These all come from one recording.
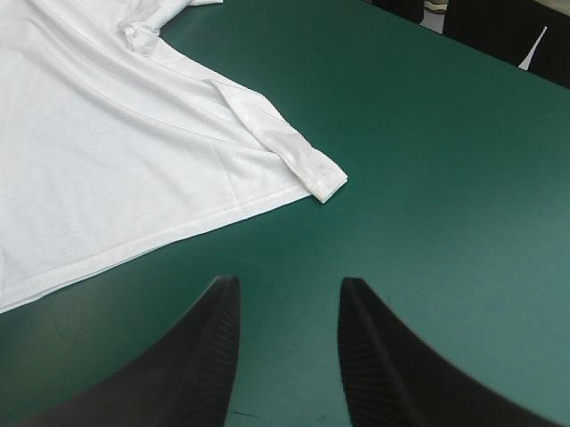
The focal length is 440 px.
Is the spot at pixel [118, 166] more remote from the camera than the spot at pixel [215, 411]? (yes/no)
yes
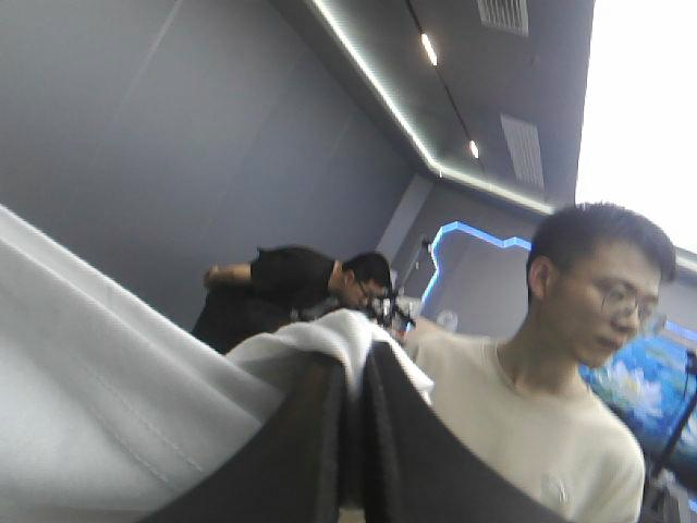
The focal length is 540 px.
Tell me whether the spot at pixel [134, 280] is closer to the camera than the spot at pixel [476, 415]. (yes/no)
no
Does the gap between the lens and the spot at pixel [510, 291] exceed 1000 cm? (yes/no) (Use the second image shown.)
no
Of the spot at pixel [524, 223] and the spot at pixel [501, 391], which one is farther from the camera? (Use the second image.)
the spot at pixel [524, 223]
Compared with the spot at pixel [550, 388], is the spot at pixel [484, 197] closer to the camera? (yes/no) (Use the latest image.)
no
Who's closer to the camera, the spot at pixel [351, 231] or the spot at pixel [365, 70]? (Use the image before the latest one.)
the spot at pixel [351, 231]
